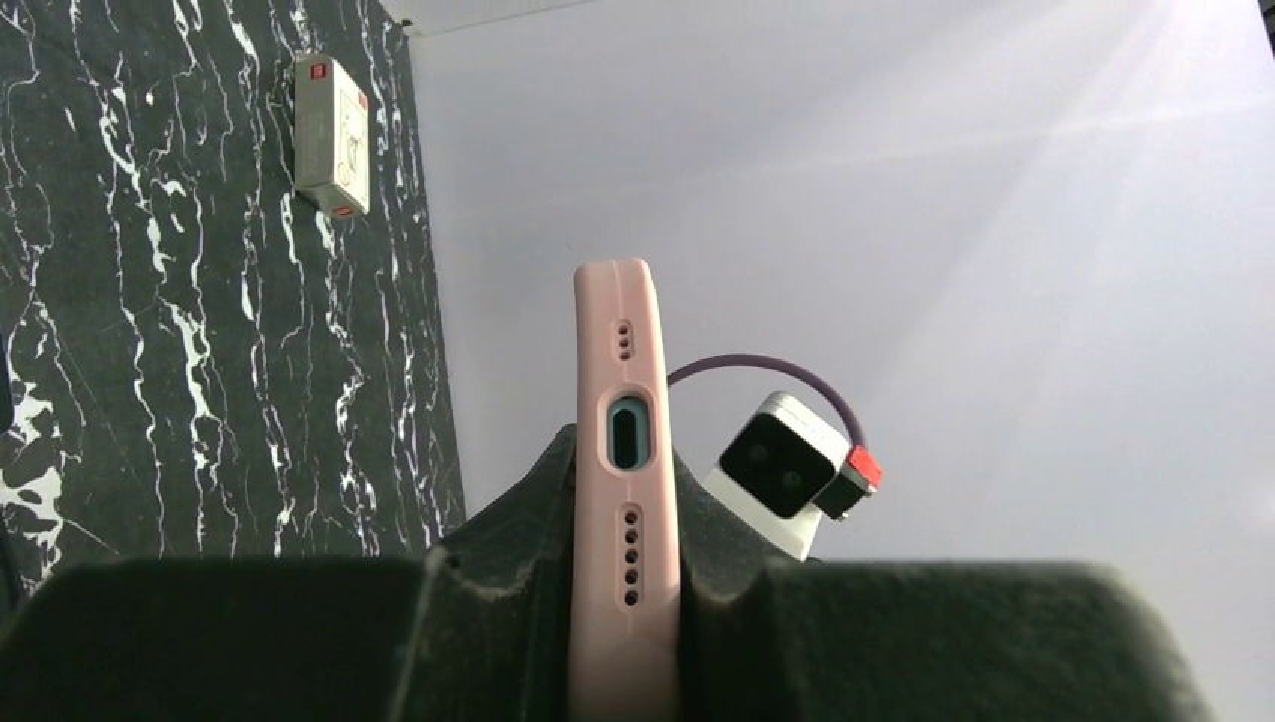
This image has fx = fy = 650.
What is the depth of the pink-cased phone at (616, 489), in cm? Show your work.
Real size ~ 1.3 cm
Edge pixels: (576, 489), (673, 491)
Apparent size = sqrt((673 - 576)**2 + (491 - 489)**2) = 97 px
Depth = focal length * real size / apparent size = 650 * 1.3 / 97 = 8.7 cm
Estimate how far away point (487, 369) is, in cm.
78.6
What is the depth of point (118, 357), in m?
0.307
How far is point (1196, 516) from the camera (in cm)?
69.7
